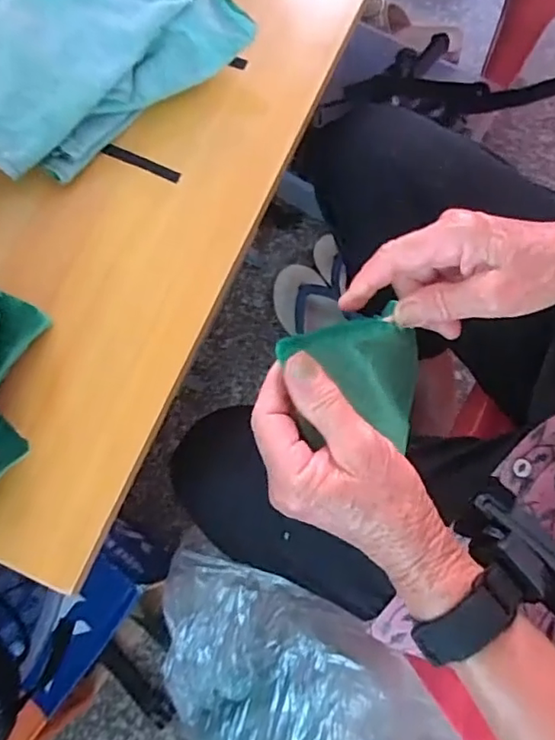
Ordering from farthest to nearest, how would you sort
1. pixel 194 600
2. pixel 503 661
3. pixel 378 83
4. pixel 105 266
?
pixel 378 83, pixel 194 600, pixel 105 266, pixel 503 661

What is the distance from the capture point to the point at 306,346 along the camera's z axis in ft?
1.074

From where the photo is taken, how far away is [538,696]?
290 mm

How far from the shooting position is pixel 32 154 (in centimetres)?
41.2

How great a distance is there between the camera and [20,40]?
388 mm

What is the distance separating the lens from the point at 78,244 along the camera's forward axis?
1.376 ft

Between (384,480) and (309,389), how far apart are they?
0.061 meters

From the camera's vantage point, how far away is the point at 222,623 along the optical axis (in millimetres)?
601

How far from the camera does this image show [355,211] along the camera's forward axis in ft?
1.799

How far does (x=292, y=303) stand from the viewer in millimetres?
883

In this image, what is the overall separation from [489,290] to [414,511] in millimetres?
128

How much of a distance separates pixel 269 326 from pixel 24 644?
52.0 centimetres

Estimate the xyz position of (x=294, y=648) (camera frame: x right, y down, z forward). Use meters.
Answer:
(0.019, 0.262, 0.574)

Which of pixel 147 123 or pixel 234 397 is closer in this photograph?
pixel 147 123

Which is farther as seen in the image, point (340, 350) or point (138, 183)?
point (138, 183)

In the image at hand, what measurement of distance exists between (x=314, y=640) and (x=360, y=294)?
37.4cm

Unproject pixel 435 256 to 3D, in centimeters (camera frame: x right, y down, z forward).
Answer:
(9.4, -6.8, 32.9)

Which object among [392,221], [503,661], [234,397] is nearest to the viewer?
[503,661]

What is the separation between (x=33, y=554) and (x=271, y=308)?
594mm

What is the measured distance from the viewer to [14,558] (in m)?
0.377

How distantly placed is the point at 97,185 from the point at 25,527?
0.244 m

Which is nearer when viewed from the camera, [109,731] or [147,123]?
[147,123]

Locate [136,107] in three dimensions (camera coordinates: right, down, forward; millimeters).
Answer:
(-105, -200, 420)
